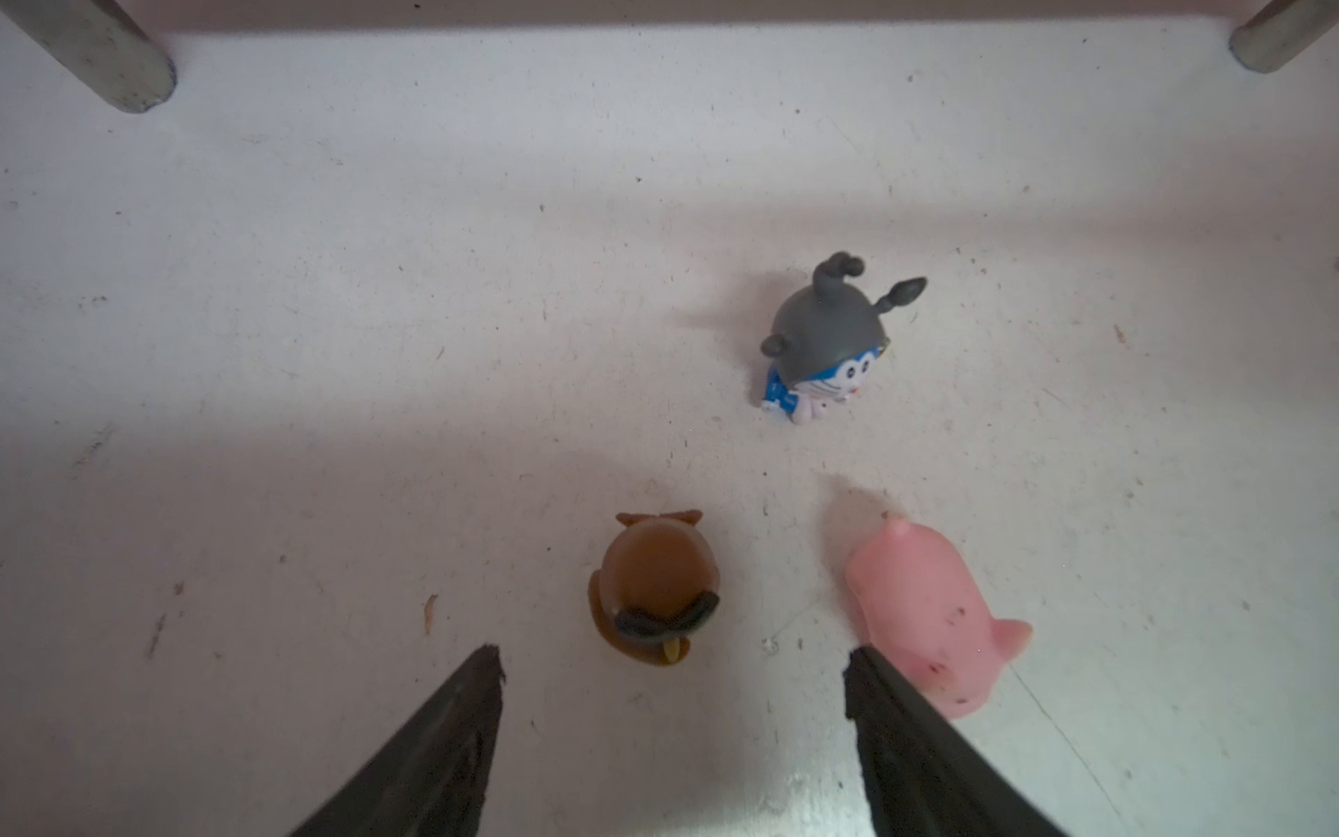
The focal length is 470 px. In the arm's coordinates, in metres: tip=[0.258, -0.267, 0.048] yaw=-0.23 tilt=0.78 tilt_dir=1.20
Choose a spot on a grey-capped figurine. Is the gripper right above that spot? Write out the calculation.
Grey-capped figurine: pixel (825, 344)
Spot straight below the gripper: (654, 645)
Error right in the image ~ 0.038 m
Error up in the image ~ 0.069 m
Image right, in the arm's axes = (cos(yaw), sin(yaw)) = (cos(-0.23), sin(-0.23)) = (0.974, -0.228)
Image up, in the arm's axes = (-sin(yaw), cos(yaw)) = (0.228, 0.974)
Move = error right * image right + error up * image up = 0.038 * (0.974, -0.228) + 0.069 * (0.228, 0.974) = (0.053, 0.059) m
Goal = tip + move = (0.258, -0.267) + (0.053, 0.059) = (0.311, -0.208) m
Distance to move = sqrt(0.053**2 + 0.059**2) = 0.079 m
Lined up (within 0.02 m)? 0.079 >= 0.02, so no
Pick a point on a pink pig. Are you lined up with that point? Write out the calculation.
Pink pig: pixel (936, 632)
Spot straight below the gripper: (654, 645)
Error right in the image ~ 0.067 m
Error up in the image ~ 0.004 m
Image right, in the arm's axes = (cos(yaw), sin(yaw)) = (cos(-0.23), sin(-0.23)) = (0.974, -0.228)
Image up, in the arm's axes = (-sin(yaw), cos(yaw)) = (0.228, 0.974)
Move = error right * image right + error up * image up = 0.067 * (0.974, -0.228) + 0.004 * (0.228, 0.974) = (0.066, -0.011) m
Goal = tip + move = (0.258, -0.267) + (0.066, -0.011) = (0.324, -0.278) m
Distance to move = sqrt(0.066**2 + (-0.011)**2) = 0.067 m
Lined up (within 0.02 m)? 0.067 >= 0.02, so no
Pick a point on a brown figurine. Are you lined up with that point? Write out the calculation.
Brown figurine: pixel (653, 588)
Spot straight below the gripper: (654, 645)
Error right in the image ~ -0.004 m
Error up in the image ~ 0.016 m
Image right, in the arm's axes = (cos(yaw), sin(yaw)) = (cos(-0.23), sin(-0.23)) = (0.974, -0.228)
Image up, in the arm's axes = (-sin(yaw), cos(yaw)) = (0.228, 0.974)
Move = error right * image right + error up * image up = -0.004 * (0.974, -0.228) + 0.016 * (0.228, 0.974) = (0.000, 0.016) m
Goal = tip + move = (0.258, -0.267) + (0.000, 0.016) = (0.258, -0.251) m
Distance to move = sqrt(0.000**2 + 0.016**2) = 0.016 m
Lined up (within 0.02 m)? 0.016 < 0.02, so yes
